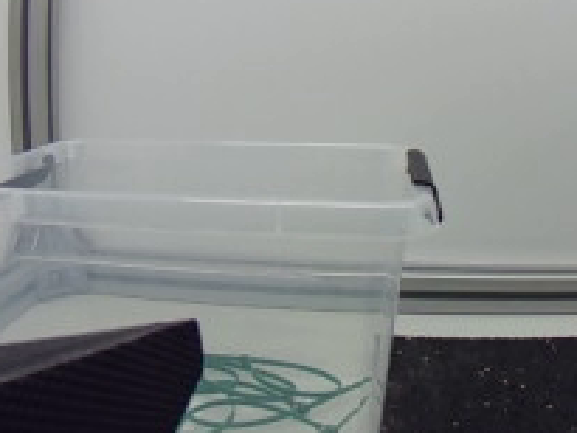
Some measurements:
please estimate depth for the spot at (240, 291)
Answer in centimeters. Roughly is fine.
32 cm from the camera.
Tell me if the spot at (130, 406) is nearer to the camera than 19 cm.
Yes.
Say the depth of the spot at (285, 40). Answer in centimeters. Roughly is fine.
Depth: 60 cm.
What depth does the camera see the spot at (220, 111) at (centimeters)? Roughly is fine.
It's about 63 cm away.
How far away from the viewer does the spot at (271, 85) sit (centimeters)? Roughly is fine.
The depth is 62 cm.
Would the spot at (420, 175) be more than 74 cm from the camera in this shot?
No.
